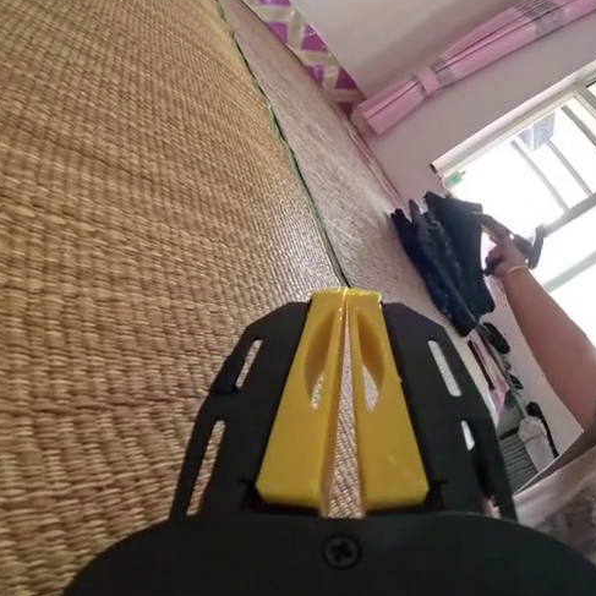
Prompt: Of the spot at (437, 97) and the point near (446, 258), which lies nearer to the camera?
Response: point near (446, 258)

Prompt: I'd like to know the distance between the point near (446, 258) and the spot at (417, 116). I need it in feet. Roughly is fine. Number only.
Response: 7

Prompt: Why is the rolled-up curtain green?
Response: It isn't green; it's pink.

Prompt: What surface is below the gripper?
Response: a tan woven mat

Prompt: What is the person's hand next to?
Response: dark clothing, near the window

